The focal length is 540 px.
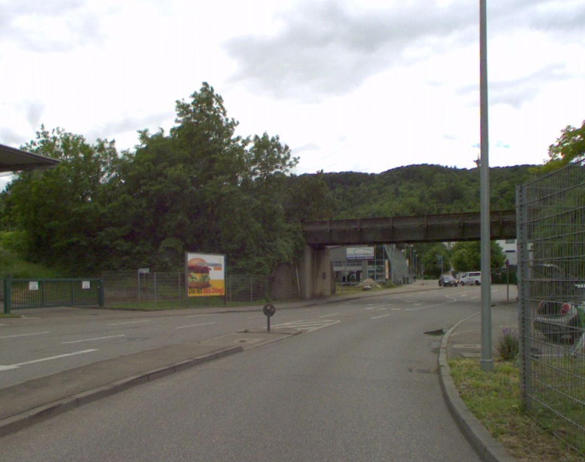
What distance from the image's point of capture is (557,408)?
5.16 m

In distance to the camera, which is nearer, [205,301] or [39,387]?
[39,387]

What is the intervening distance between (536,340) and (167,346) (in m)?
8.41

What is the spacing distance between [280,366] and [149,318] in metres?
15.4

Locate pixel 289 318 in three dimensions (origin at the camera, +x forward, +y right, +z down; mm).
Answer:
(24190, -222, 3911)

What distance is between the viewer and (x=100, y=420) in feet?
19.1

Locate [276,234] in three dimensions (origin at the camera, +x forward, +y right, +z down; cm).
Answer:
(4240, -144, 36)

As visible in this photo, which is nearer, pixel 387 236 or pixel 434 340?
pixel 434 340

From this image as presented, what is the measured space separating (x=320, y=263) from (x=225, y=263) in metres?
13.8

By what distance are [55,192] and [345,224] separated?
2296 centimetres

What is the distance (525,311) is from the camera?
611 centimetres

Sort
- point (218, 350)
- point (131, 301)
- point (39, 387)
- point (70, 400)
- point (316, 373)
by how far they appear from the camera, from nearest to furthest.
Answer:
point (70, 400) → point (39, 387) → point (316, 373) → point (218, 350) → point (131, 301)

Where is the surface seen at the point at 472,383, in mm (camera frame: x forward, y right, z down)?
(8156, 2604, 2235)

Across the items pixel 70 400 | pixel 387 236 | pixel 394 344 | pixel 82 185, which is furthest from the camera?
pixel 387 236

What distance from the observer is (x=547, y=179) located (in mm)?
5624

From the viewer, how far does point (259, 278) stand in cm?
3932

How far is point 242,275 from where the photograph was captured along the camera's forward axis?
1550 inches

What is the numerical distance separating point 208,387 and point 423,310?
23.3 metres

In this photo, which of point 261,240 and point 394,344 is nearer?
point 394,344

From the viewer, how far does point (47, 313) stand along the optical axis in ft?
84.9

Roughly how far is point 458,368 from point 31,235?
45.1 m

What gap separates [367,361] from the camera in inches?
454

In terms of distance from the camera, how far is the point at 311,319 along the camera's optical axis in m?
23.2
